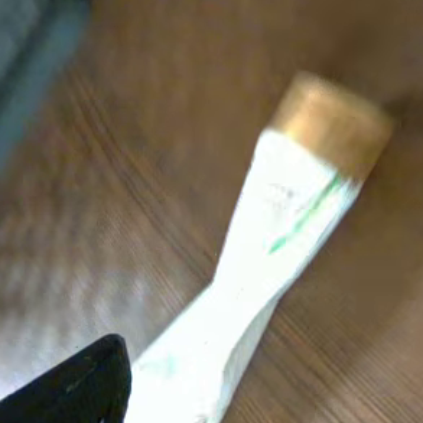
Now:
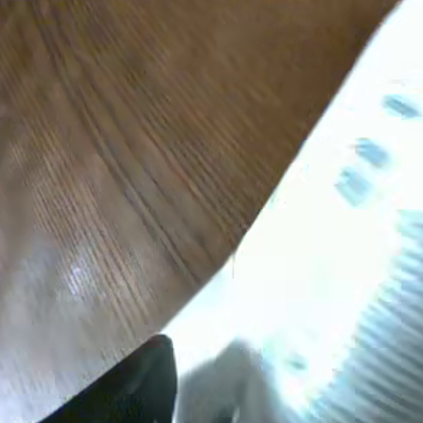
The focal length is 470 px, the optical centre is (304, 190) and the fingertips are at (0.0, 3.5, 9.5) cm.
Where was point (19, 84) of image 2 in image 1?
[86, 172]
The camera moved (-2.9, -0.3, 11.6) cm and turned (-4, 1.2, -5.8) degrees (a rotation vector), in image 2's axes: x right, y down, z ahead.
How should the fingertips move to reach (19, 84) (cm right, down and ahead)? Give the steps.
In image 1: (86, 172)
Lens distortion: small
Without the rotation = (86, 172) rotated by (4, -1.2, 5.8) degrees = (77, 116)
Parallax in x = 77 − 19 = 58 px
Pixels from centre = 77 − 304 = -227 px
Depth = (focal length × move right − pixels from centre × move ahead) / parallax = (470 × (-2.9) − (-227) × 11.6) / 58 = (-1363 − (-2633.2)) / 58 = 1270.2 / 58 = 21.9 cm
Right of the camera = (x − centre x) × depth / focal length = (19 − 304) × 21.9 / 470 = -13.3 cm
Down from the camera = (y − centre y) × depth / focal length = (84 − 190) × 21.9 / 470 = -4.9 cm
Offset = (right, down, depth) − fingertips = (-13.3, -4.9, 21.9) − (0.0, 3.5, 9.5) = (-13.3, -8.4, 12.4) cm
Between the fingers? no
